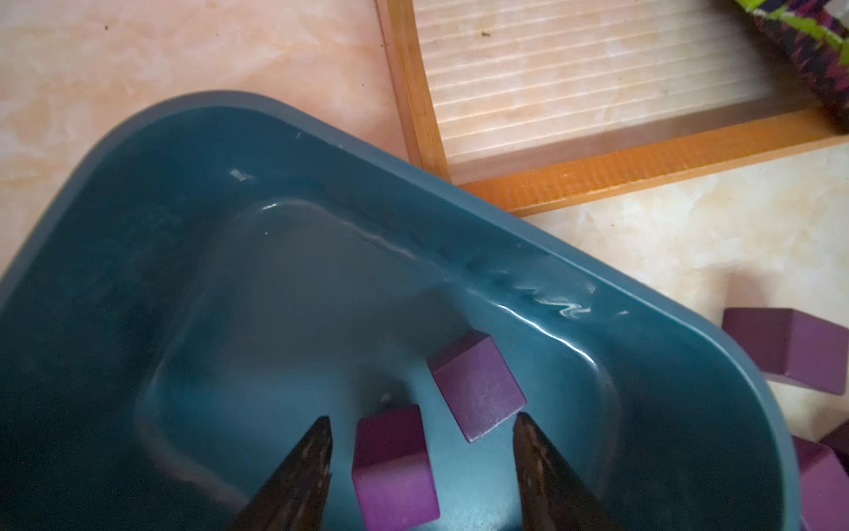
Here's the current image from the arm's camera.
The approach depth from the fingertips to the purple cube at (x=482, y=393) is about 23 mm.
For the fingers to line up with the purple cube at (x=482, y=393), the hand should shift 26 mm right.
